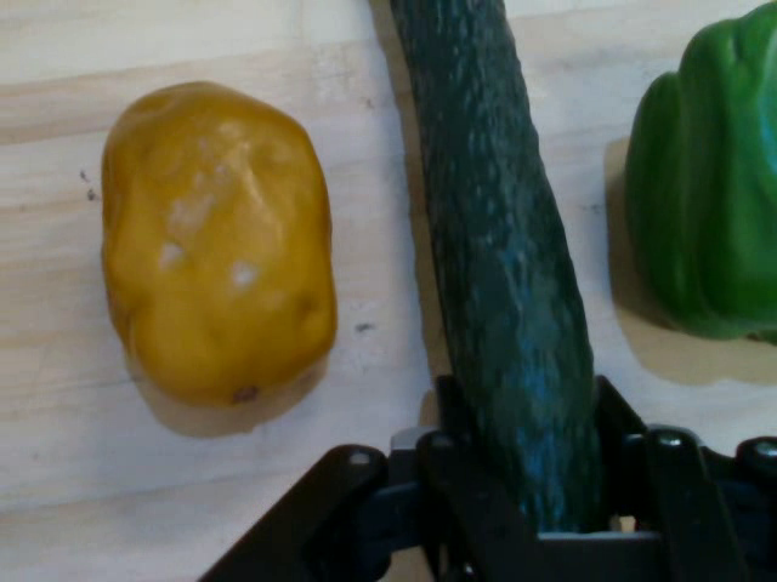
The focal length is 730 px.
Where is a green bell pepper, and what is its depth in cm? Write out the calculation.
Pixel: (710, 182)
Opposite edges: (701, 30), (701, 335)
Span in pixels = 335 - 30 = 305 px
Real span ≈ 7.9 cm
Depth = focal length * real span / span in pixels = 730 * 7.9 / 305 = 18.9 cm
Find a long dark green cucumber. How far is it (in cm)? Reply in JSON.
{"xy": [498, 243], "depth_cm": 17.7}
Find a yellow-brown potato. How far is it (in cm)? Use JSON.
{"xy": [220, 243], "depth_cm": 17.3}
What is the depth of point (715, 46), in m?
0.183
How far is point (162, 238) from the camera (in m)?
0.172
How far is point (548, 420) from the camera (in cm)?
15.4
